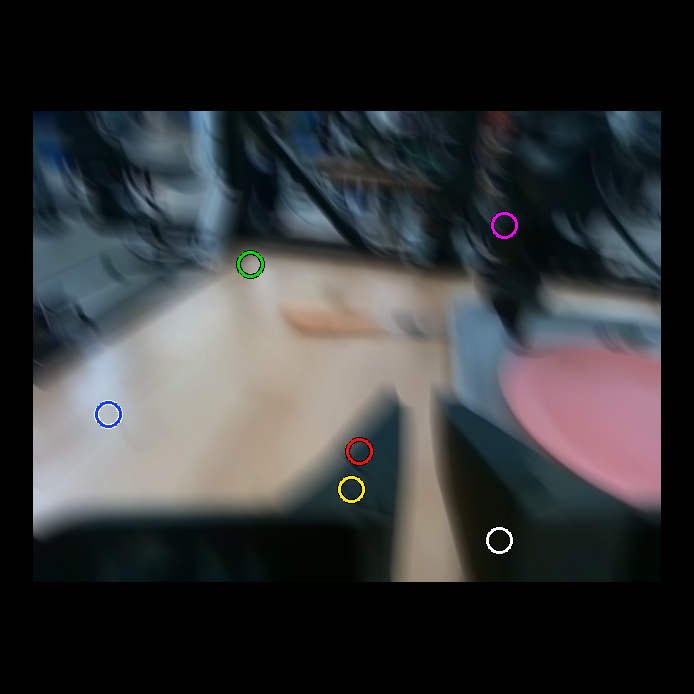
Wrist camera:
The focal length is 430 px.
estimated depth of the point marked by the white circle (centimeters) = 6.7
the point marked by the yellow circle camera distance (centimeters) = 6.1
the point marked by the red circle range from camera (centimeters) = 7.4
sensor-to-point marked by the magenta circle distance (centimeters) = 39.6
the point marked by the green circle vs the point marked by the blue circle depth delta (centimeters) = 32.9
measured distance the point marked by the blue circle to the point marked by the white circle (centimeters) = 33.2
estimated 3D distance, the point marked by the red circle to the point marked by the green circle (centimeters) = 62.0
